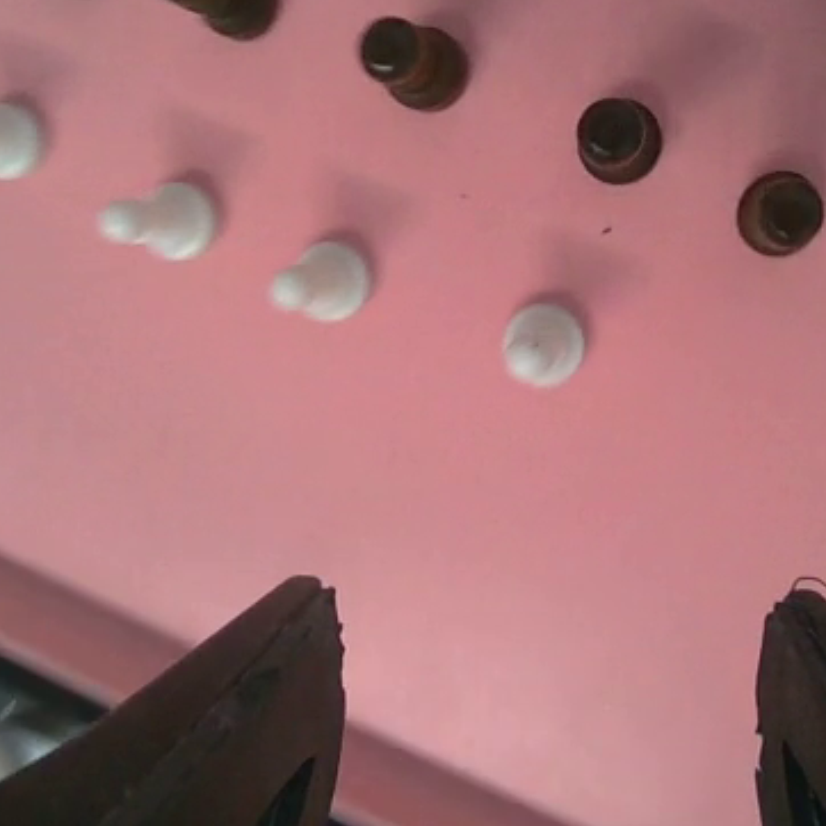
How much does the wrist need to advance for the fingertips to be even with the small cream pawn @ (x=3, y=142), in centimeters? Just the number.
10.9

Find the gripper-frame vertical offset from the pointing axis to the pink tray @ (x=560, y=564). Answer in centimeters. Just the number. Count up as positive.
-5.2

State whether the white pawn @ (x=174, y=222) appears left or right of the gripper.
left

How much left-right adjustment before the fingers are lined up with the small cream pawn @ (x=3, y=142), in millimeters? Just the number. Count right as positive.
-117

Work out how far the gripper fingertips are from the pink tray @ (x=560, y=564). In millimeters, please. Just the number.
88

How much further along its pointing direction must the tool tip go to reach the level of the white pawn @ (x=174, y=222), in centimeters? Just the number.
9.5

